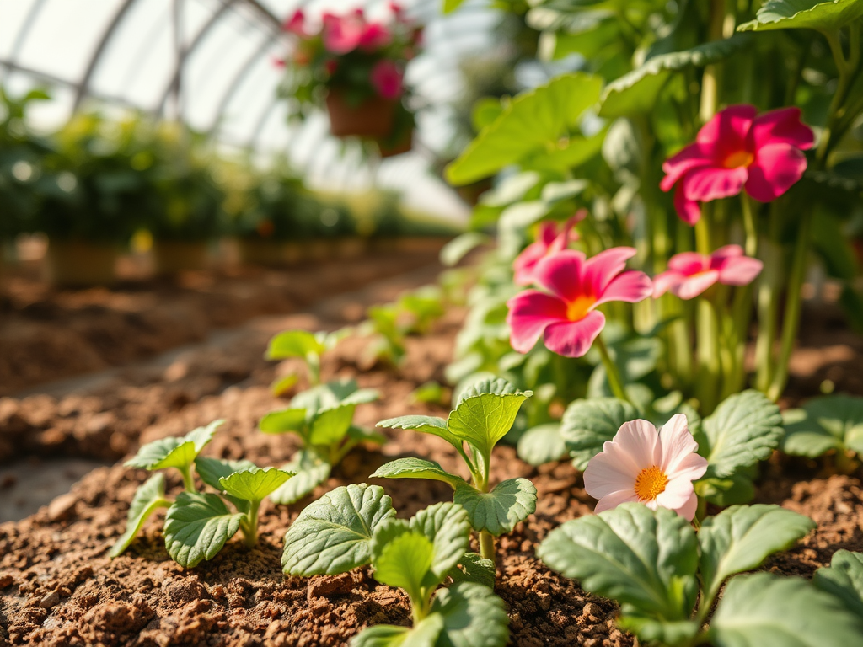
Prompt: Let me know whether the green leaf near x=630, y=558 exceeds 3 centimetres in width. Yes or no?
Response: Yes.

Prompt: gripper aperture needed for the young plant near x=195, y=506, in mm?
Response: 101 millimetres.

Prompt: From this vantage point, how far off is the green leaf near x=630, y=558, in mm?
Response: 300 millimetres.

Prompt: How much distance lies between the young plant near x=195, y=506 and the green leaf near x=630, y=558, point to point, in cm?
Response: 25.5 centimetres.

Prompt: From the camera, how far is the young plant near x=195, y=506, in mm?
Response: 403 millimetres.

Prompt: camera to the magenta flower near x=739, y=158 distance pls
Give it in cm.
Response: 42.0 centimetres.

